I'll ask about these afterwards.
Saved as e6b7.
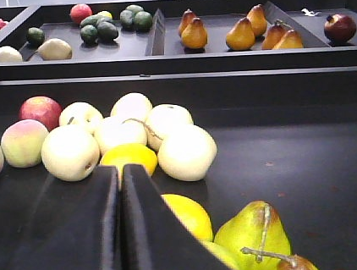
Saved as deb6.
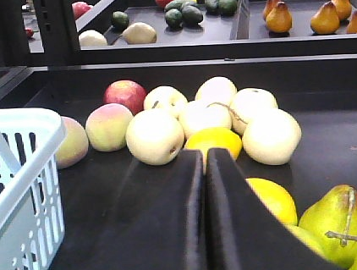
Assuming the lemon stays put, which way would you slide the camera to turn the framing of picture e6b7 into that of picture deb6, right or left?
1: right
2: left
2
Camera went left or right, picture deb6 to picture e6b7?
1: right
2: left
1
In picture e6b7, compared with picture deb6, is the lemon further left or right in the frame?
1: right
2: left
2
